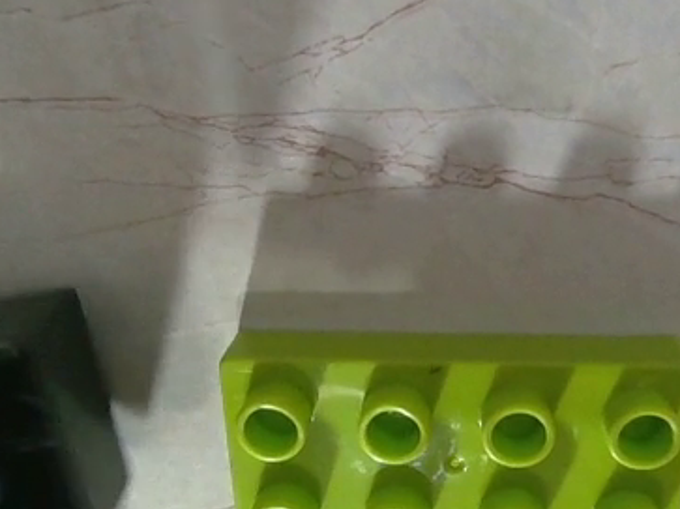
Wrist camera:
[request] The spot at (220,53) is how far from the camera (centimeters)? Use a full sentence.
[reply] In camera coordinates, the spot at (220,53) has a depth of 9.6 centimeters.
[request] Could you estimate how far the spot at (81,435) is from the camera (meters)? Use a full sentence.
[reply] From the viewpoint of this photo, the spot at (81,435) is 0.101 meters away.
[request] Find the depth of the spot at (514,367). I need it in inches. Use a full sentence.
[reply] Relative to the camera, the spot at (514,367) sits at a depth of 3.7 inches.
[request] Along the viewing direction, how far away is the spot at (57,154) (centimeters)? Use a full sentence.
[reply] From the viewpoint of this photo, the spot at (57,154) is 10.4 centimeters away.
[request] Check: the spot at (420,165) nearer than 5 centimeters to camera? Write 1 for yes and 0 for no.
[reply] 0
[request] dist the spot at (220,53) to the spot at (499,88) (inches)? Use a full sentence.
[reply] The spot at (220,53) and the spot at (499,88) are 1.4 inches apart.
